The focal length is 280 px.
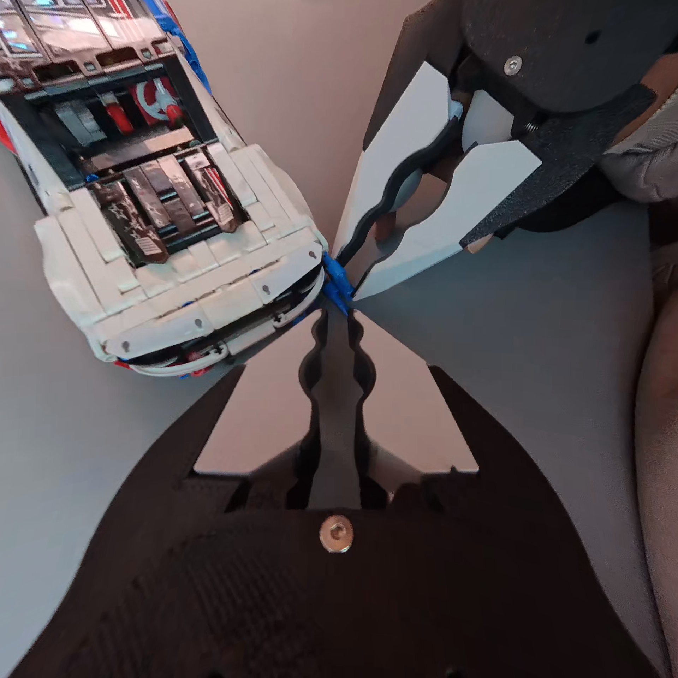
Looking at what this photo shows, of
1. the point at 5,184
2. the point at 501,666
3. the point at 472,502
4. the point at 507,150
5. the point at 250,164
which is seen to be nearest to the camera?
the point at 501,666

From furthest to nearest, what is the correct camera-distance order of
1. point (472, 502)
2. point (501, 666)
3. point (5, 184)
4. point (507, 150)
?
point (5, 184)
point (507, 150)
point (472, 502)
point (501, 666)

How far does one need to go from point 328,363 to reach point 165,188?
0.118 metres

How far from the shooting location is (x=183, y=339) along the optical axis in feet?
0.398

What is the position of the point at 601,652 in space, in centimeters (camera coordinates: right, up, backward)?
(3.7, -4.4, -4.0)

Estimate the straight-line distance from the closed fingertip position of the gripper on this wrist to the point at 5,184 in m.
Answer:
0.217

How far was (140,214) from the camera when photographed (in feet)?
0.408

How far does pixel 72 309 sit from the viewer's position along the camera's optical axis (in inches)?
4.59

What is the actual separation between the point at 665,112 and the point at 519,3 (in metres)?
0.120

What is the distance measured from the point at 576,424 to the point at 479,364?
7.2 cm

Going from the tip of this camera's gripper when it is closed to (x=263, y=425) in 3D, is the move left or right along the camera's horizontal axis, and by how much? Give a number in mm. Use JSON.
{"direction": "left", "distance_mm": 20}

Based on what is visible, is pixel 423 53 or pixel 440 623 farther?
pixel 423 53

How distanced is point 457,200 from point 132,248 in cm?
14.2

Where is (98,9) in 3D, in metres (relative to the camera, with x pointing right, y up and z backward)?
(-0.108, 0.148, -0.127)

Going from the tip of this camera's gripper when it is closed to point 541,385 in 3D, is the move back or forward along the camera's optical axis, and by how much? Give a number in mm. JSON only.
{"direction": "forward", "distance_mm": 32}

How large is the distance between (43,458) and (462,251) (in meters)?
0.270

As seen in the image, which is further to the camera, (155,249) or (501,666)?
(155,249)

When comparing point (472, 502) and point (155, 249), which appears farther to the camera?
point (155, 249)

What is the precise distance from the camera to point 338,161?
8.36 inches

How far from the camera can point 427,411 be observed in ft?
0.260

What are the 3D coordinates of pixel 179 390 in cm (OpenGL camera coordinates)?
(-8.7, -2.8, -15.5)

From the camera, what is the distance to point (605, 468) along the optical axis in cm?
17.5

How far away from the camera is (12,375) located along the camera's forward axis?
14.5cm

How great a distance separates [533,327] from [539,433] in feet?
0.229

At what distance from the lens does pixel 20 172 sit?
17.5 cm

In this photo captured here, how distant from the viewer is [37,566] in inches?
4.97

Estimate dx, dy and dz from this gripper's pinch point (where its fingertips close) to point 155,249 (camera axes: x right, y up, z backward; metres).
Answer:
(-0.077, 0.024, 0.033)
